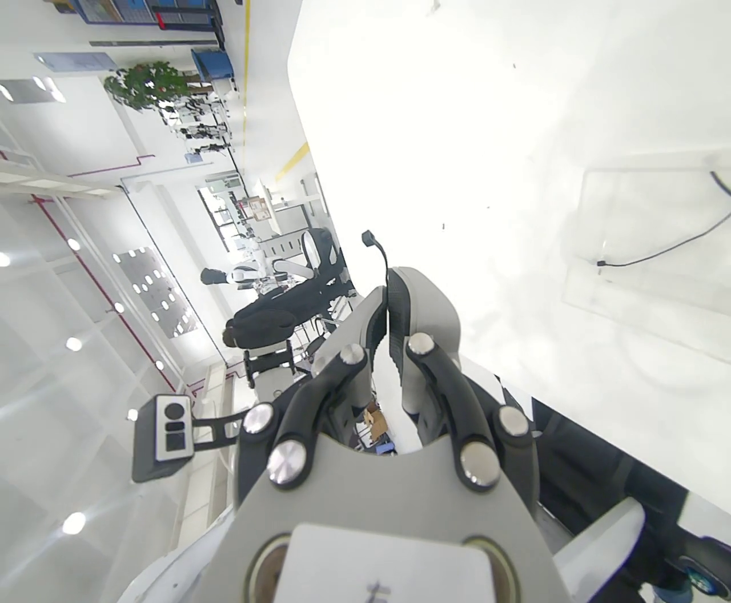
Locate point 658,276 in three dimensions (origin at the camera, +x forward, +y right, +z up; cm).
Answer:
(16.5, 17.6, 0.4)

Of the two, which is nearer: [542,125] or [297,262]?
[542,125]

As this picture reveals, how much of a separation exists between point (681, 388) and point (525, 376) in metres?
0.137

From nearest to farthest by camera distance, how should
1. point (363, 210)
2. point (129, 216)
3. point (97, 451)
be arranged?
1. point (363, 210)
2. point (97, 451)
3. point (129, 216)

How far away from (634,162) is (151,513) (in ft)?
22.068

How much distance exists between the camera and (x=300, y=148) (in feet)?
9.181

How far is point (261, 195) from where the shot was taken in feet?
8.713

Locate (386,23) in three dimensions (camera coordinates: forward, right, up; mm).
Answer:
(281, -1, 285)

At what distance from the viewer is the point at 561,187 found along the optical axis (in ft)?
0.637

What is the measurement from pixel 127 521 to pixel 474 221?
20.898 ft

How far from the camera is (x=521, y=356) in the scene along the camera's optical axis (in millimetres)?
296

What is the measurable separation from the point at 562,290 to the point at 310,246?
3007 mm

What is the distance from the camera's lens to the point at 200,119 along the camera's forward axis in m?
4.835

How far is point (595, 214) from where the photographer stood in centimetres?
18.2

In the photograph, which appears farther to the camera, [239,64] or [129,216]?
[129,216]

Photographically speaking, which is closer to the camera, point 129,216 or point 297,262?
point 297,262

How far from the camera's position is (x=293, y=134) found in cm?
284.2

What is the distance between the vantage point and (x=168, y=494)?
4.462 metres

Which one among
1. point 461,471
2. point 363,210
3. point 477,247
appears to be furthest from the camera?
point 363,210

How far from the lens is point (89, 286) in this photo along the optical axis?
500.7cm

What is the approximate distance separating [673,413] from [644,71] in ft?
0.749

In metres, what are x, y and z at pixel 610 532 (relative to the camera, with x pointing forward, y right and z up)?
(0.443, 0.390, -0.439)

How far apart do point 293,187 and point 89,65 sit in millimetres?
2843
